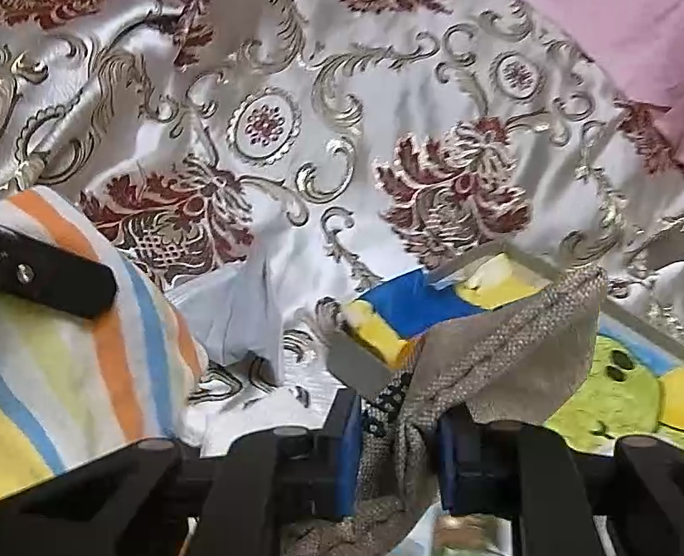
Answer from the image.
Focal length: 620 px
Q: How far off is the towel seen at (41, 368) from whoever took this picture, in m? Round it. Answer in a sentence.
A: Relative to the camera, the towel seen at (41, 368) sits at a depth of 0.18 m.
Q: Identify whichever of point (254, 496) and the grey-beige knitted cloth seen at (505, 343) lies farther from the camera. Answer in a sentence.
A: When point (254, 496) and the grey-beige knitted cloth seen at (505, 343) are compared by camera distance, the farther is the grey-beige knitted cloth seen at (505, 343).
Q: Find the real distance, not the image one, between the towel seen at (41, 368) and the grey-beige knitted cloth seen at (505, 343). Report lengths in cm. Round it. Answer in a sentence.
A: The estimated distance from the grey-beige knitted cloth seen at (505, 343) to the towel seen at (41, 368) is 14 cm.
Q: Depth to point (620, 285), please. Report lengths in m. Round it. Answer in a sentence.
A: Point (620, 285) is at a depth of 0.55 m.
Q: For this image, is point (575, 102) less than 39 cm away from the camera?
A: no
